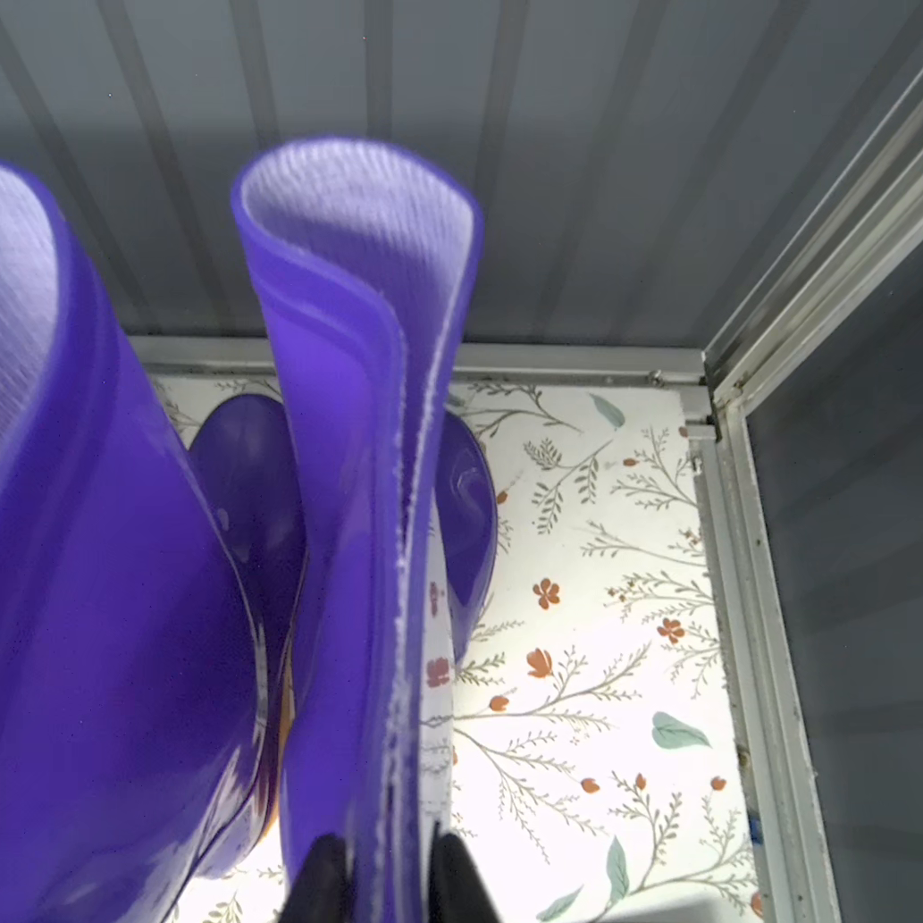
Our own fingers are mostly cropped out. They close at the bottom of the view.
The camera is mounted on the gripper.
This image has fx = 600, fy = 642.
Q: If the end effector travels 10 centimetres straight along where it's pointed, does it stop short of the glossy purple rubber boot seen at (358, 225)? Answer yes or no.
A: no
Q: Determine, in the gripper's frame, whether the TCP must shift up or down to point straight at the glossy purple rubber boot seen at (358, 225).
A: up
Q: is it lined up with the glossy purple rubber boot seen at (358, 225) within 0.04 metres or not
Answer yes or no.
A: no
